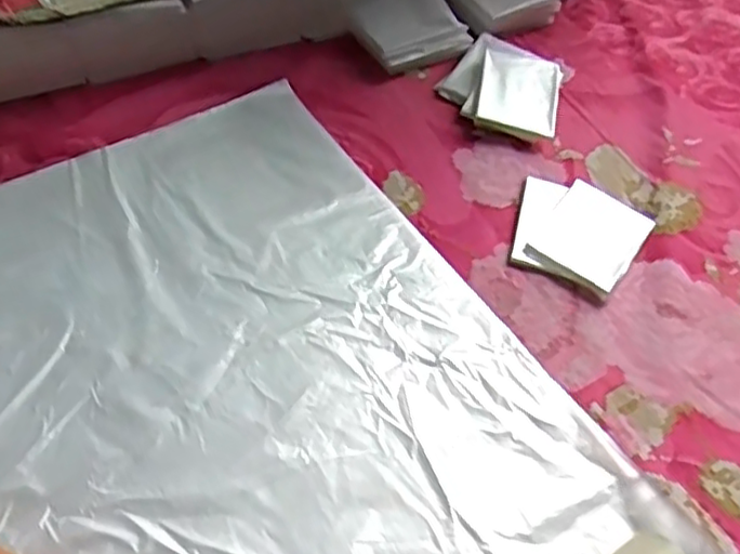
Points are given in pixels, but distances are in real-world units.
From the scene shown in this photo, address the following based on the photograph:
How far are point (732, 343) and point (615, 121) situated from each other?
210 millimetres

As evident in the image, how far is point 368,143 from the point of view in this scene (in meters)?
0.55

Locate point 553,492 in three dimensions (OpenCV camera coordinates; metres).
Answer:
(0.100, 0.117, 0.392)

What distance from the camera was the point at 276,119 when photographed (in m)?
0.53

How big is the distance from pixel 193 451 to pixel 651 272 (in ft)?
1.05

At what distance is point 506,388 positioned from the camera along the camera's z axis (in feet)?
1.40

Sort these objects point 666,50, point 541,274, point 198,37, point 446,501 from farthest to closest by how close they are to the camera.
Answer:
point 666,50, point 198,37, point 541,274, point 446,501

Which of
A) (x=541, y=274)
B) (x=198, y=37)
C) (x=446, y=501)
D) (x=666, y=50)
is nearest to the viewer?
(x=446, y=501)

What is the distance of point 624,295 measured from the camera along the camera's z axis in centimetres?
47.7

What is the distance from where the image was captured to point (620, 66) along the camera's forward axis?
2.062 ft

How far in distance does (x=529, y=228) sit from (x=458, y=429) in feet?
0.52

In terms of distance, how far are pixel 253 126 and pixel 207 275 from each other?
129 mm

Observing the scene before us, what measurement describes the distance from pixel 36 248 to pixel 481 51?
0.37 m

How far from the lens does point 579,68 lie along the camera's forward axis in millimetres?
622

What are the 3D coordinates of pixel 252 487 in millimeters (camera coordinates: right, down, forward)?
(-60, 108, 372)

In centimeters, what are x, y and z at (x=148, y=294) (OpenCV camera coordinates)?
(-13.3, 1.1, 43.6)

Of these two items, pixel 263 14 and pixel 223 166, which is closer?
pixel 223 166

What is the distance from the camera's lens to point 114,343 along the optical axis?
414mm

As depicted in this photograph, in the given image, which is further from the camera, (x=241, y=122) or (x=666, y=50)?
(x=666, y=50)

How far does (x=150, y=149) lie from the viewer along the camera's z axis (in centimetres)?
50.5

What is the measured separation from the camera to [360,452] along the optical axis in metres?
0.39

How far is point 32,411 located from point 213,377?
0.10 metres

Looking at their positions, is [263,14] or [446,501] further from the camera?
[263,14]
